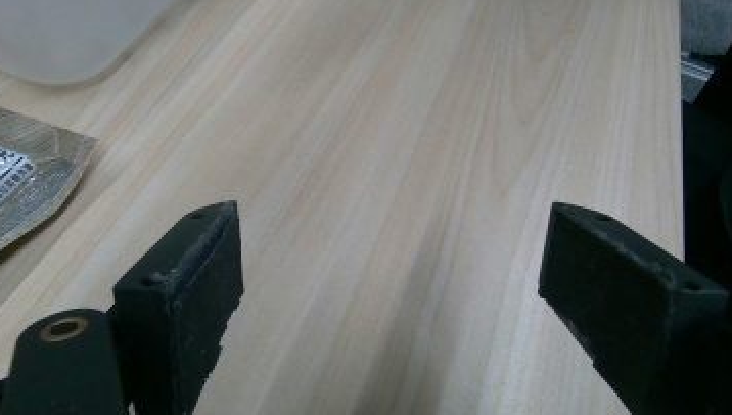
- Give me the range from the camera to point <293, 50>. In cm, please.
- about 19.6 centimetres
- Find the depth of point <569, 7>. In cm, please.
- about 23.6 centimetres
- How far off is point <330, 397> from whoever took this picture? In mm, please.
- about 127 millimetres
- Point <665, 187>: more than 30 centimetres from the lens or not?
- no
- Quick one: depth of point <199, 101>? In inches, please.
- about 6.9 inches
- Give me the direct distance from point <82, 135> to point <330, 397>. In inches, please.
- about 4.8 inches
